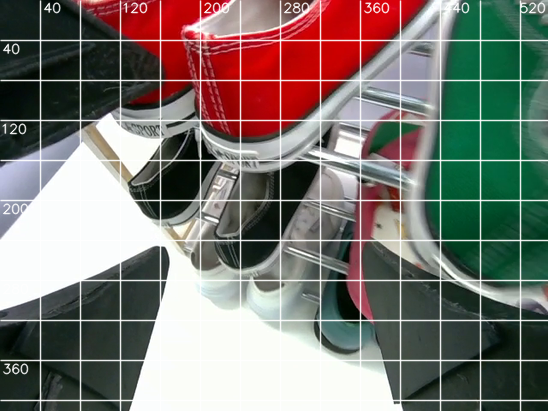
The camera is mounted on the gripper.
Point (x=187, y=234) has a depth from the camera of 53.1 cm.
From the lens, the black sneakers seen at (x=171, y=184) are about 31.5 cm away.
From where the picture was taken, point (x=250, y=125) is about 15.1 cm away.
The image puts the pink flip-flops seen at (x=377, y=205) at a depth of 30.9 cm.
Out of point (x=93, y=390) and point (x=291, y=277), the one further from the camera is point (x=291, y=277).
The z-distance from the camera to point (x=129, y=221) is 58.0 cm.
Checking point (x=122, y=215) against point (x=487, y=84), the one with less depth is point (x=487, y=84).
